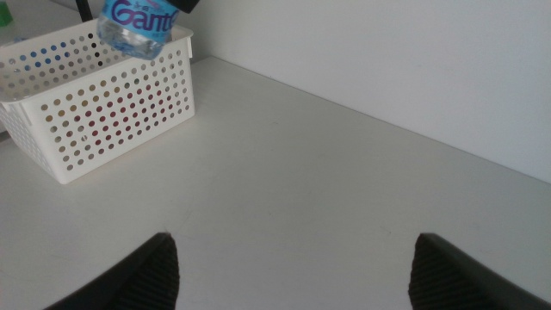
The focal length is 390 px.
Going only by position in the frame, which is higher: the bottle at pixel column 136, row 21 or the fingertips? the bottle at pixel column 136, row 21
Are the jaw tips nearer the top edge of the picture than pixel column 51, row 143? no
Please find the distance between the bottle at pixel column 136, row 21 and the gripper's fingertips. approx. 31.8 cm
